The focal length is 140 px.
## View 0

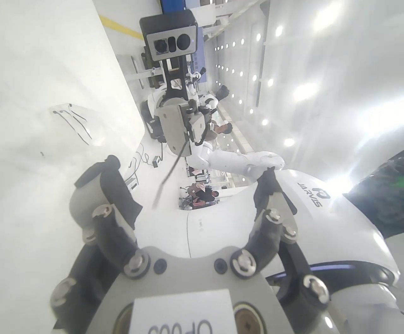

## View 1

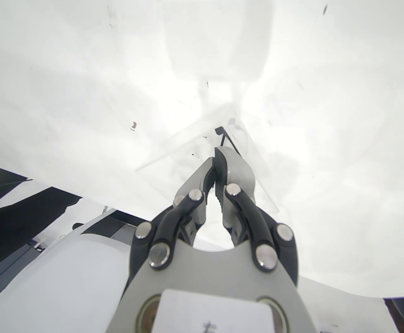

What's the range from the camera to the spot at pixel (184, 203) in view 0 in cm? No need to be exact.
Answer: 399 cm
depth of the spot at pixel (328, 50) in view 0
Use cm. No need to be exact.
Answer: 253 cm
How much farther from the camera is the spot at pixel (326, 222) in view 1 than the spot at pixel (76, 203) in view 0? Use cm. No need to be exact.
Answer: 10 cm
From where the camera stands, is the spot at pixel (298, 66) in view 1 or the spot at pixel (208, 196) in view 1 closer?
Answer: the spot at pixel (298, 66) in view 1
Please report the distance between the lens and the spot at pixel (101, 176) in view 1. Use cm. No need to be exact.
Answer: 21 cm
